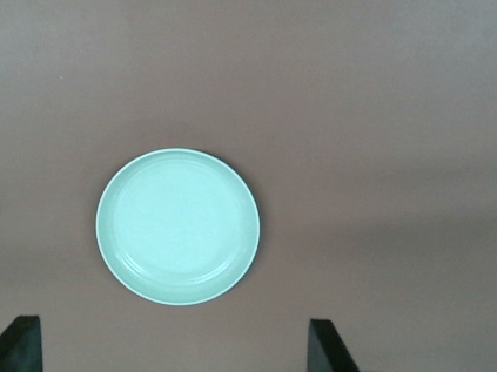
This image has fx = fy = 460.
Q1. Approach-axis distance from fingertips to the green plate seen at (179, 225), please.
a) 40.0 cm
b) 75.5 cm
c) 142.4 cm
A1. a

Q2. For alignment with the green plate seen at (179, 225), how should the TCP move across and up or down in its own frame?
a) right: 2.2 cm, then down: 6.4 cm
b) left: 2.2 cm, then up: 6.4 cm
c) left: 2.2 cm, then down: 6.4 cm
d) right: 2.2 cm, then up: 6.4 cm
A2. c

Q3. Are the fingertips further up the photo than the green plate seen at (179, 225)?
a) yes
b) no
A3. b

